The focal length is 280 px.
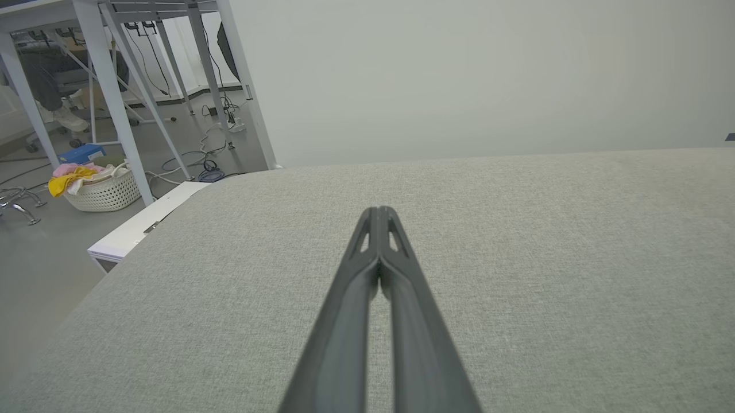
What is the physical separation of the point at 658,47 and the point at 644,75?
0.182 feet

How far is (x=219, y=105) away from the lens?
4.877ft

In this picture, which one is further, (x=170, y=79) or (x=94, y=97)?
(x=170, y=79)

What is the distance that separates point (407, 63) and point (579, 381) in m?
0.590

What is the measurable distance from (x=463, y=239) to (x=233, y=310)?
232 mm

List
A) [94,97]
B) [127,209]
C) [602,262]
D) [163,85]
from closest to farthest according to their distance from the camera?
[602,262] → [127,209] → [94,97] → [163,85]

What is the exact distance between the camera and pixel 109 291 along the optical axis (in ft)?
0.972

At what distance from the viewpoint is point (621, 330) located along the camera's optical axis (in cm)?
19.8

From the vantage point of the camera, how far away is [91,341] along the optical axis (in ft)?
0.793

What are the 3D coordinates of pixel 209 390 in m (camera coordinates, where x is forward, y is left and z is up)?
(0.199, 0.116, -0.143)

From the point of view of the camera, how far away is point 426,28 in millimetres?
557

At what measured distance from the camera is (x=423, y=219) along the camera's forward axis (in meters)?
0.319

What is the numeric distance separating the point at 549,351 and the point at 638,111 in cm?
70.9

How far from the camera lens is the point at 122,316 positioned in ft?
0.858

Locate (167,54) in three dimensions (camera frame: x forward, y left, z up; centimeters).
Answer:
(213.3, 157.3, 112.0)

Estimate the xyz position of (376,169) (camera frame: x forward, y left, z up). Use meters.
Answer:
(0.452, -0.015, 0.045)

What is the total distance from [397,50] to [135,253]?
57.8 cm

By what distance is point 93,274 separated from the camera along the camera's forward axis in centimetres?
84.6

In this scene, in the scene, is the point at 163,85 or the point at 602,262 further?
the point at 163,85

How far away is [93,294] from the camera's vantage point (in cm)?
30.4

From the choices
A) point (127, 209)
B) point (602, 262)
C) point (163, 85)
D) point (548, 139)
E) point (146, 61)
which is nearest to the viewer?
point (602, 262)

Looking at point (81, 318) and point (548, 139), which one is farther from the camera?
point (548, 139)

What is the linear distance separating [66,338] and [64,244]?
1.142 metres
